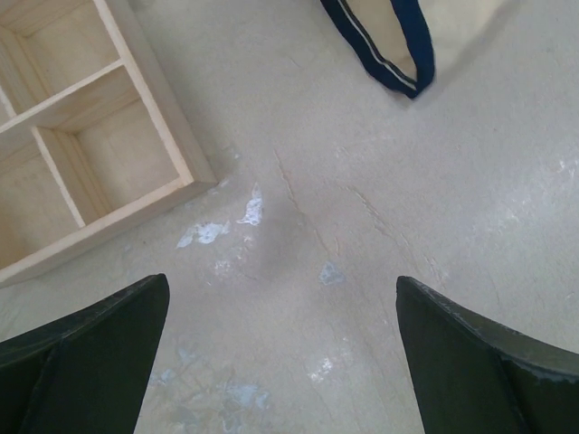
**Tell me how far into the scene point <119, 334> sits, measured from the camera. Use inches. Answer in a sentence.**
Along the camera's viewing axis, point <119, 334> is 4 inches out.

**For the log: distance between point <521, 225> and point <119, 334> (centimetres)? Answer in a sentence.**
Point <521, 225> and point <119, 334> are 26 centimetres apart.

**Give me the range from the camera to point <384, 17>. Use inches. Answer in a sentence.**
The range from the camera to point <384, 17> is 10 inches.

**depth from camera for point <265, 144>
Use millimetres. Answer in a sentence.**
Point <265, 144> is at a depth of 273 millimetres.

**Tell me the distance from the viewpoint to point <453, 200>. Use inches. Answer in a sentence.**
Point <453, 200> lies at roughly 10 inches from the camera.

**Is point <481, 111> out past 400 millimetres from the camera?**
No.

